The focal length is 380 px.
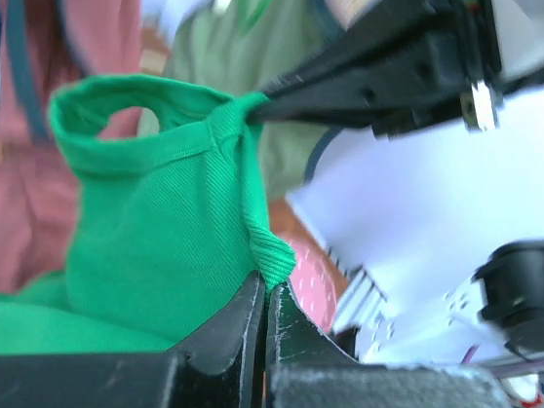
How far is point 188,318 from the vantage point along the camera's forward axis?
0.166 metres

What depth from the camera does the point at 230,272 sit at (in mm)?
156

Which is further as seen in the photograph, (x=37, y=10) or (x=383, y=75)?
(x=37, y=10)

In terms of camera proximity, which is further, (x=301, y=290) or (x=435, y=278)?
(x=435, y=278)

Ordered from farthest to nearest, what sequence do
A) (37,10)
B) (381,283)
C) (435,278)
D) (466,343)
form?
(381,283) → (435,278) → (466,343) → (37,10)

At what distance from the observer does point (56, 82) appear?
41.8 cm

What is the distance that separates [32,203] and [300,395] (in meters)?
0.483

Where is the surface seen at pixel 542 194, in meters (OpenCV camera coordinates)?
(0.441, -0.016, 0.593)

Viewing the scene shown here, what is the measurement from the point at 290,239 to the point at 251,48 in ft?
1.145

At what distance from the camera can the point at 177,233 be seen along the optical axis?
0.169 m

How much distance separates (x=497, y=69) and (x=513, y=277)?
285 mm

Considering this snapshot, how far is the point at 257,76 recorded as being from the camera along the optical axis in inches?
23.46

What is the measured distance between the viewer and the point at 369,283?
0.832 m

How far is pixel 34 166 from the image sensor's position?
436 mm

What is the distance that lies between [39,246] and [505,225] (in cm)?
70.3

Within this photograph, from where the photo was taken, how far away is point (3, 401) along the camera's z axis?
1.24 inches

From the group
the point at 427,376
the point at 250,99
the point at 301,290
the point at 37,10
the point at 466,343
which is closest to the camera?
the point at 427,376

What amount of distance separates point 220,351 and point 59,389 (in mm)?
45

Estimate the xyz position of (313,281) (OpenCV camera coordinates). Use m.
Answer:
(0.080, 0.150, 0.723)

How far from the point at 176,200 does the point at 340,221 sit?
685mm

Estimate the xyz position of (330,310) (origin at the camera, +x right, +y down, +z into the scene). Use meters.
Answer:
(0.109, 0.199, 0.701)

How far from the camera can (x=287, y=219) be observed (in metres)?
0.784

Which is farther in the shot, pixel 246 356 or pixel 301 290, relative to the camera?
pixel 301 290
